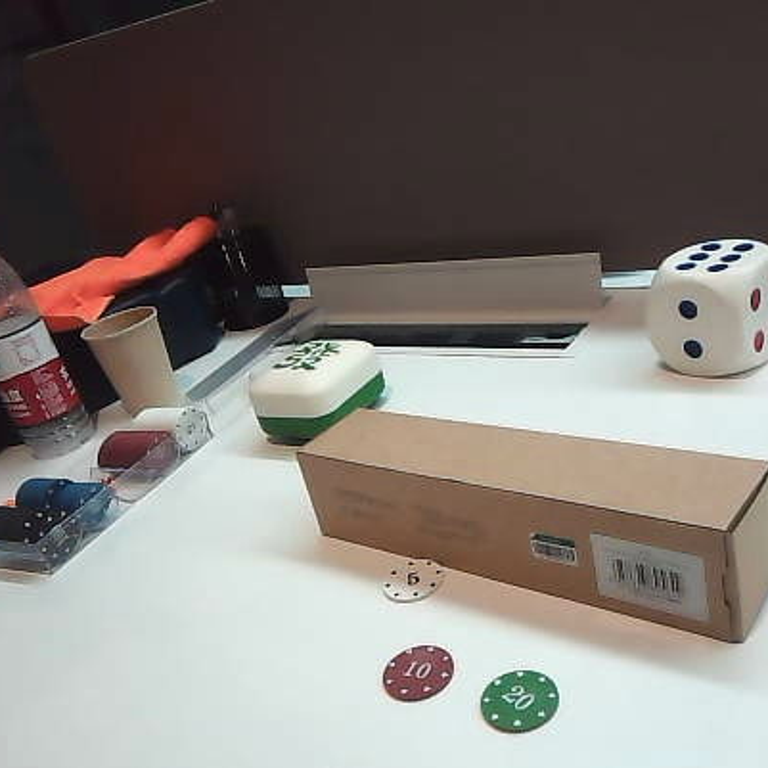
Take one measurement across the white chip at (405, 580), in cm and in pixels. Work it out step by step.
True size ≈ 3.7 cm
Endpoints: (385, 580), (443, 580)
Size in pixels = 443 − 385 = 58 px
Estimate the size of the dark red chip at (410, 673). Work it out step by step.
True size ≈ 3.8 cm
Endpoints: (384, 673), (452, 673)
Size in pixels = 452 − 384 = 68 px
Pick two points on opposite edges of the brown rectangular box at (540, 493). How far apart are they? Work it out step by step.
True size ≈ 9.0 cm
Endpoints: (528, 587), (548, 433)
Size in pixels = √((548 − 528)² + (587 − 433)²) = 155 px
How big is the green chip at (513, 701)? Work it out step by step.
True size ≈ 3.8 cm
Endpoints: (481, 701), (558, 701)
Size in pixels = 558 − 481 = 77 px
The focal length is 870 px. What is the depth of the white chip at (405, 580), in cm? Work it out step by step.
Distance = focal length × true size / size in pixels = 870 × 3.7 / 58 = 55.5 cm
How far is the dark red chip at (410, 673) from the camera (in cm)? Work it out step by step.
Distance = focal length × true size / size in pixels = 870 × 3.8 / 68 = 48.6 cm
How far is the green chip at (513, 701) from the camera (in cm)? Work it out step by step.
Distance = focal length × true size / size in pixels = 870 × 3.8 / 77 = 42.9 cm
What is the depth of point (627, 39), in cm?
73.0
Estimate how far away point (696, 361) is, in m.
0.662
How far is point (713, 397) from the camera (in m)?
0.636
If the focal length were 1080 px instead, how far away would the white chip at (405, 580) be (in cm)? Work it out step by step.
Distance = focal length × true size / size in pixels = 1080 × 3.7 / 58 = 68.9 cm
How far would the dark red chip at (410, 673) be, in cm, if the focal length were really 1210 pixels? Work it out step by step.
Distance = focal length × true size / size in pixels = 1210 × 3.8 / 68 = 67.6 cm
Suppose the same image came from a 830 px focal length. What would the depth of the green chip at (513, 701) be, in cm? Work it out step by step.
Distance = focal length × true size / size in pixels = 830 × 3.8 / 77 = 41.0 cm
